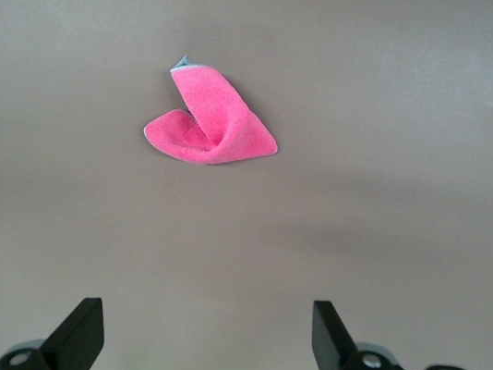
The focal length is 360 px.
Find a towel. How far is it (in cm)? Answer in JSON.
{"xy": [217, 129], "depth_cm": 49.9}
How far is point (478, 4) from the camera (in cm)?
50.8
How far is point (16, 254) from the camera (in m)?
0.597
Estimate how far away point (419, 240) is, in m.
0.597
